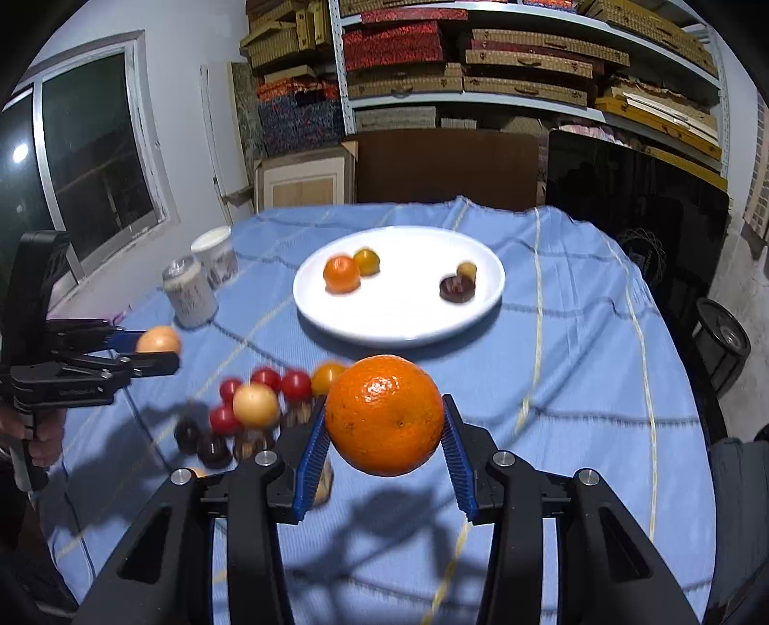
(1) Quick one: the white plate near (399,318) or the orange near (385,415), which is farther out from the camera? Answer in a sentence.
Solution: Between the orange near (385,415) and the white plate near (399,318), the greater distance from the camera belongs to the white plate.
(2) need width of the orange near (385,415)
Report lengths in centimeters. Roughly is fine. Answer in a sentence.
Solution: To grasp the orange near (385,415), the gripper must open about 4 cm.
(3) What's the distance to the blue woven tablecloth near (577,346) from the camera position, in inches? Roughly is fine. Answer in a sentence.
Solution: The range from the camera to the blue woven tablecloth near (577,346) is 10 in.
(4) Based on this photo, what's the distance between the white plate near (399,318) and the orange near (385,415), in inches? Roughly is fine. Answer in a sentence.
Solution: The distance separating the white plate near (399,318) and the orange near (385,415) is roughly 9 in.
